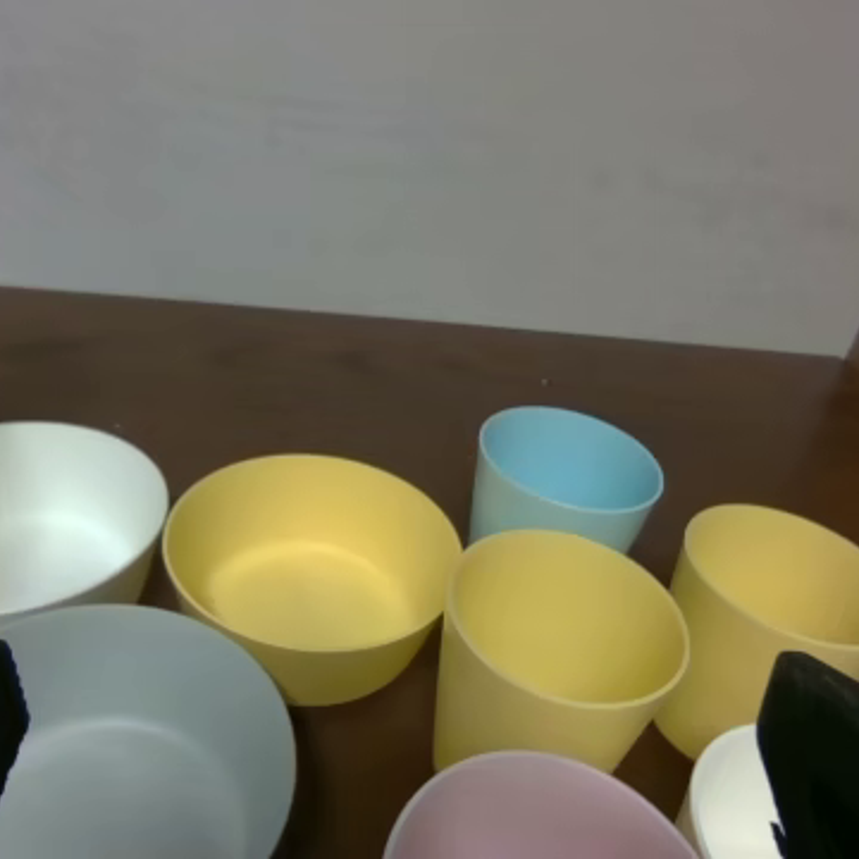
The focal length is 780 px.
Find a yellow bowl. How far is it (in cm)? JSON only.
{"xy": [309, 545], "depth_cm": 36.8}
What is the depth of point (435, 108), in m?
0.54
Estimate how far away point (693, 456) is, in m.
0.50
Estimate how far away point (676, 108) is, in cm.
55.1
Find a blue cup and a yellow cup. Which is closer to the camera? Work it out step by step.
Blue cup: at (569, 476), depth ≈ 35.5 cm
Yellow cup: at (564, 652), depth ≈ 28.5 cm
Depths: 28.5 < 35.5
Closer: yellow cup
